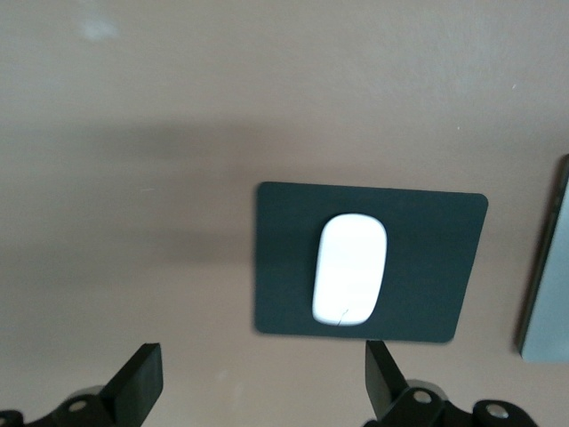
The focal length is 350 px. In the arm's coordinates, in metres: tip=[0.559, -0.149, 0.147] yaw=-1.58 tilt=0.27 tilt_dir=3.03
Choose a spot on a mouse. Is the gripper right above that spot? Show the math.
Mouse: pixel (349, 269)
Spot straight below the gripper: (280, 225)
Gap right in the picture ~ 0.062 m
Gap up in the picture ~ -0.038 m
Picture right, in the arm's axes = (cos(yaw), sin(yaw)) = (cos(-1.58), sin(-1.58)) = (-0.009, -1.000)
Picture up, in the arm's axes = (-sin(yaw), cos(yaw)) = (1.000, -0.009)
Move = gap right * picture right + gap up * picture up = 0.062 * (-0.009, -1.000) + (-0.038) * (1.000, -0.009) = (-0.039, -0.062) m
Target = tip + move = (0.559, -0.149) + (-0.039, -0.062) = (0.520, -0.211) m
Length of the move = sqrt((-0.039)**2 + (-0.062)**2) = 0.073 m
Lined up (within 0.02 m)? 0.073 >= 0.02, so no
